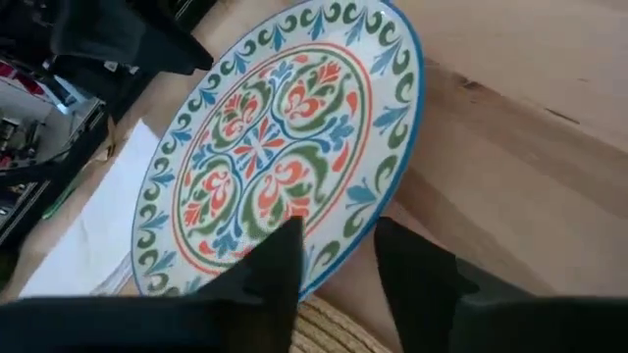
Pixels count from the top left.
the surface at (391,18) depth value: 14.3 centimeters
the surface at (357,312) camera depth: 11.6 centimeters
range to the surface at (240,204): 17.8 centimeters
